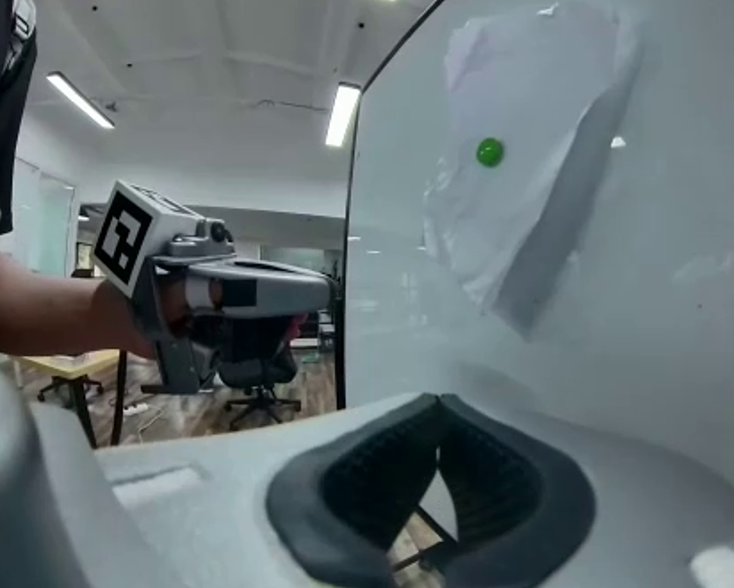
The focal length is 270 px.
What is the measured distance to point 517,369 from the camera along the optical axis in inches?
8.75

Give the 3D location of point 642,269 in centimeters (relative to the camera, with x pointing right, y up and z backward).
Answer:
(18.1, 1.1, -11.9)

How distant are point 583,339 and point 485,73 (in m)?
0.313

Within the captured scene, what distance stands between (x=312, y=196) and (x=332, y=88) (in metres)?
1.695

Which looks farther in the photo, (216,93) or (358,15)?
(216,93)

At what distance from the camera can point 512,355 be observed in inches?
8.99

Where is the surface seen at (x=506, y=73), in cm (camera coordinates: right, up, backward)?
(13.9, 24.0, -20.6)

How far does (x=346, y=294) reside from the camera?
695mm

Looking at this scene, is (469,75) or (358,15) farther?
(358,15)

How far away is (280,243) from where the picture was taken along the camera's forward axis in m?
4.945

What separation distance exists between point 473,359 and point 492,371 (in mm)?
30

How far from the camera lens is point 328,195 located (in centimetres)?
430.2

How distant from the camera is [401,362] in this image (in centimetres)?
42.9

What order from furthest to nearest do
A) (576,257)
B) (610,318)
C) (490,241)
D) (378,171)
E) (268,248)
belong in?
(268,248) → (378,171) → (490,241) → (576,257) → (610,318)

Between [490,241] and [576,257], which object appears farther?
[490,241]

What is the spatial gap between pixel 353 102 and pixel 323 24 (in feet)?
3.450

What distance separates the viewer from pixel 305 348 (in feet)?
14.333

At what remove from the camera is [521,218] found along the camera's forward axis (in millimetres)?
197

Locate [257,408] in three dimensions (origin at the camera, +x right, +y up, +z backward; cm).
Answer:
(-97.9, -100.0, -233.3)

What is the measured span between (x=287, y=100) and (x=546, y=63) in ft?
14.477

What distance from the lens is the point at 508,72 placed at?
203 mm

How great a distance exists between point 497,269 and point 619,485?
0.677 feet

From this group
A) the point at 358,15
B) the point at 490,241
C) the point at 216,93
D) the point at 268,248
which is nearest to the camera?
the point at 490,241
